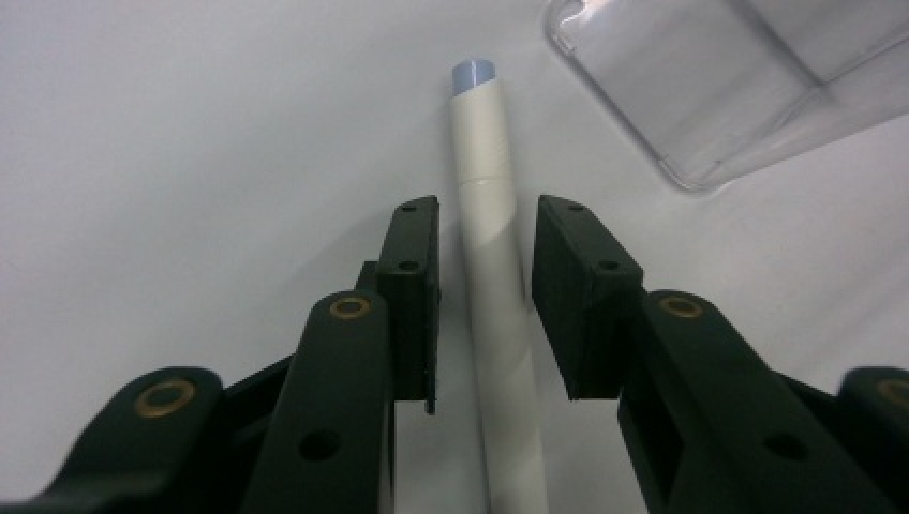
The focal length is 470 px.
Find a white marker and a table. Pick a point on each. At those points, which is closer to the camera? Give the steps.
White marker: at (494, 322), depth ≈ 9.5 cm
Table: at (161, 161), depth ≈ 12.0 cm
Comparison: 9.5 < 12.0
Closer to the camera: white marker
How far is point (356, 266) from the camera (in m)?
0.116
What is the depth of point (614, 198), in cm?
11.6
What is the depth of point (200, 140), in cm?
12.0
